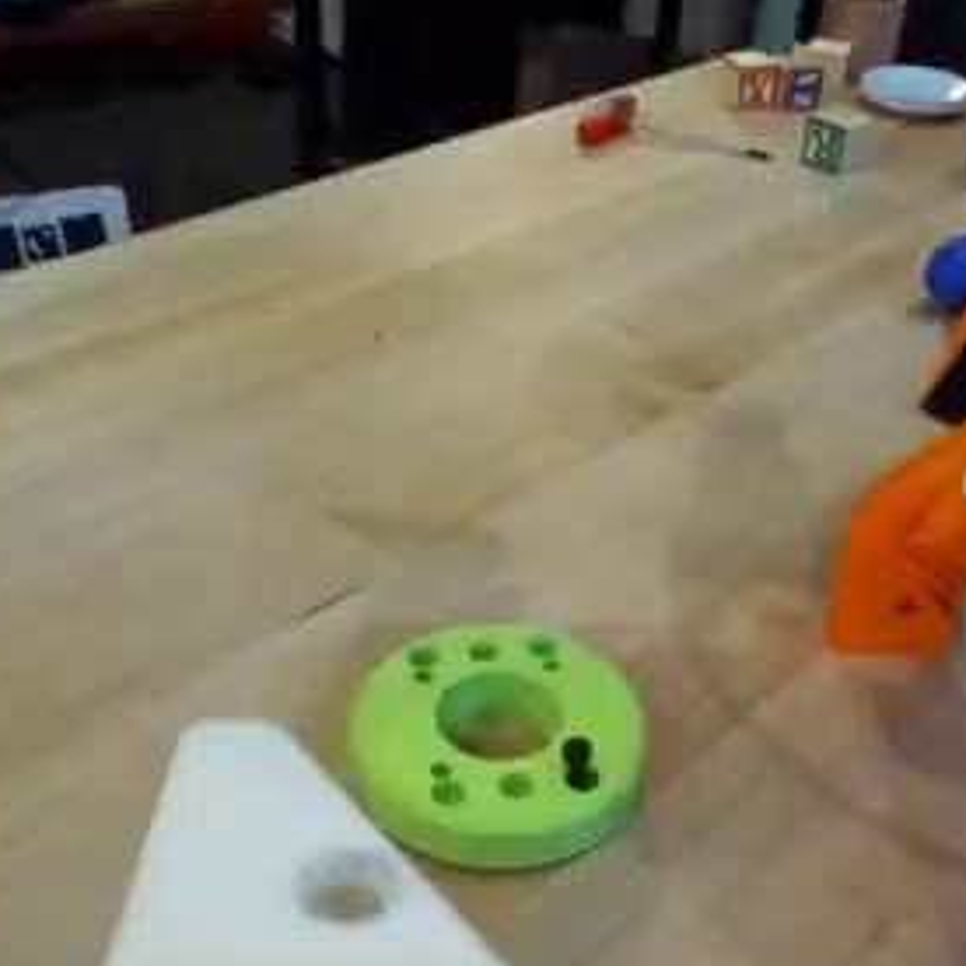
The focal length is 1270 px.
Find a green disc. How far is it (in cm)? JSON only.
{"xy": [495, 715], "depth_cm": 39.9}
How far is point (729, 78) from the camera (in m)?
0.957
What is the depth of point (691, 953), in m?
0.340
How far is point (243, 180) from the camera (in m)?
3.001
